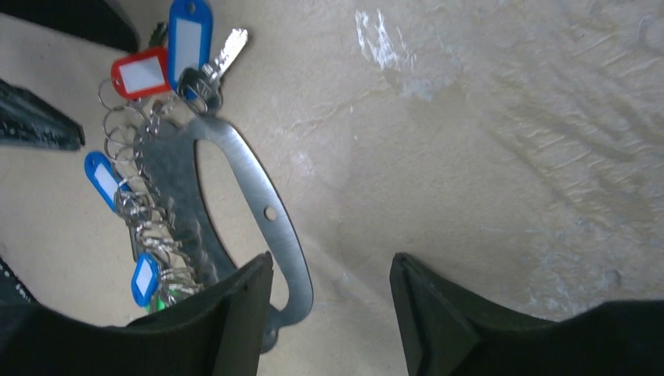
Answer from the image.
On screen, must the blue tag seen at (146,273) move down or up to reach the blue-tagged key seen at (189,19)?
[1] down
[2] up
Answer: [2] up
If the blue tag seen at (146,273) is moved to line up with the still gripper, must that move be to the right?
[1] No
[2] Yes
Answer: [2] Yes
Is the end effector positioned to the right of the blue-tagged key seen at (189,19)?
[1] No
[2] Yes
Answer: [2] Yes
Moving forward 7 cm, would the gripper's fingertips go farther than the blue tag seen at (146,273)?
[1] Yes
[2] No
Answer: [1] Yes
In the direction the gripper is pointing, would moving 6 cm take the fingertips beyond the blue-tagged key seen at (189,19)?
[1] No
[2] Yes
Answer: [1] No
